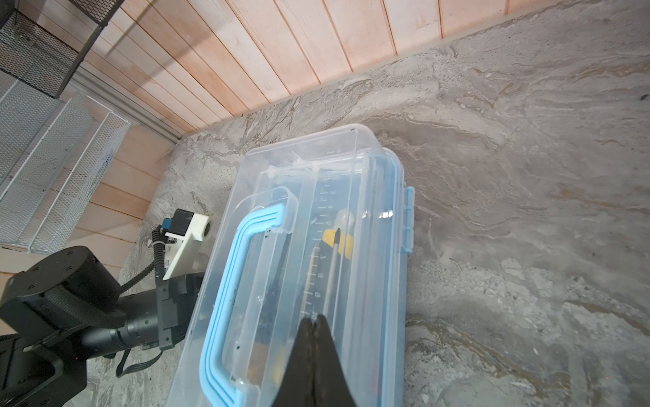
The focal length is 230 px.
Report the depth value at point (x=166, y=165). Give it in centimetres. That's 70.2 cm.
Now determine: point (x=470, y=317) or point (x=192, y=195), which is farther from the camera? Point (x=192, y=195) is deeper.
how far is point (x=466, y=49) from point (x=166, y=165) in real life
Give it in centimetres. roughly 76.5 cm
At what distance from the camera does point (x=466, y=49) appear? Give it in centimetres. I'd estimate 28.2 cm.
How far is point (x=231, y=299) from where the picture was taken? Give it in centimetres. It's 13.4 cm away.
How far from point (x=245, y=44) is point (x=241, y=111)? Give it in centimetres. Roughly 18.4 cm in a straight line.
Pick the nearer of point (x=241, y=111) and point (x=245, y=44). I'd say point (x=245, y=44).
